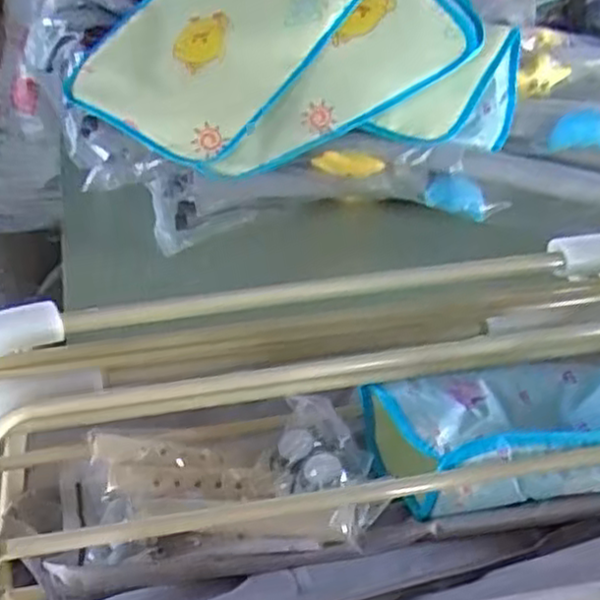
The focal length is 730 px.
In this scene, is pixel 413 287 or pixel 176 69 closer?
pixel 413 287

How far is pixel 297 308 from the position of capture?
72.4 centimetres

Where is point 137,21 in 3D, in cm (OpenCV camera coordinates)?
(-24.2, -39.0, 111.3)

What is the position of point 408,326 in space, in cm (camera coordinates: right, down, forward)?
(10.7, 3.2, 77.4)

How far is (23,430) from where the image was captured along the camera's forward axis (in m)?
0.559

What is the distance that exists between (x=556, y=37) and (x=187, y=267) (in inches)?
25.96

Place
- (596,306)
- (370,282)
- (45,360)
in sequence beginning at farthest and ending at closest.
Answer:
1. (596,306)
2. (370,282)
3. (45,360)

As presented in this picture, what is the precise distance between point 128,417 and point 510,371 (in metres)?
0.337

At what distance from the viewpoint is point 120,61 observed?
1106 millimetres

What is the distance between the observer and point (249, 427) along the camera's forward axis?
2.077 feet

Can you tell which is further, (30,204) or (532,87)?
(30,204)

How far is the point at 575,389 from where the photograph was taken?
0.673 metres

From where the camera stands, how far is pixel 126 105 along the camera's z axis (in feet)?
3.458

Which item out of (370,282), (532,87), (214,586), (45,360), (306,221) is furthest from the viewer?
(532,87)

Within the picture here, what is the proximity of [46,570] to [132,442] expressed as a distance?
14.0 centimetres

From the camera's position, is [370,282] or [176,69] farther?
[176,69]

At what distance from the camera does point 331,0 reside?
42.51 inches

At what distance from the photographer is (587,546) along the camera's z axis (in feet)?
1.786

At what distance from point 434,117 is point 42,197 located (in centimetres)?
112.2

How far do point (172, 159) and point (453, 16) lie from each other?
42.5 cm

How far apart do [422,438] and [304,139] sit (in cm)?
54.7

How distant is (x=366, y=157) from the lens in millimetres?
1026

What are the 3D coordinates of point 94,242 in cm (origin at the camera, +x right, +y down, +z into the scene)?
(-29.7, -7.8, 104.5)
